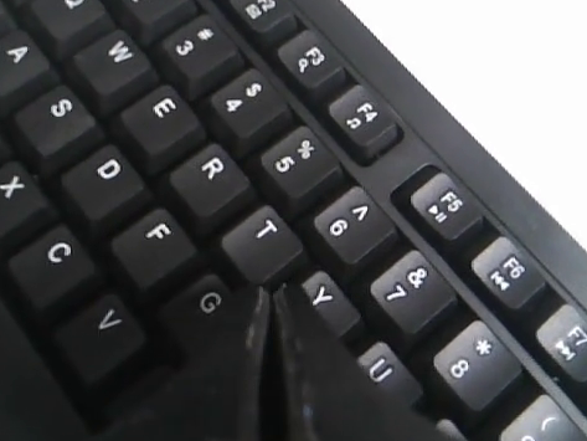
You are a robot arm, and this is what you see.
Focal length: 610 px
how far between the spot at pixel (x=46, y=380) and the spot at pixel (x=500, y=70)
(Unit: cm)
14.4 centimetres
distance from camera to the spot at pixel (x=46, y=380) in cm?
12.3 centimetres
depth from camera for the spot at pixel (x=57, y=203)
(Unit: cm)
13.5 centimetres
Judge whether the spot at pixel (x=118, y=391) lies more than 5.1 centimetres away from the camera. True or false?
true
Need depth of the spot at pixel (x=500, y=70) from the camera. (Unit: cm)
17.9 centimetres
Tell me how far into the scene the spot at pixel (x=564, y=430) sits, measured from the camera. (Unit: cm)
12.8 centimetres
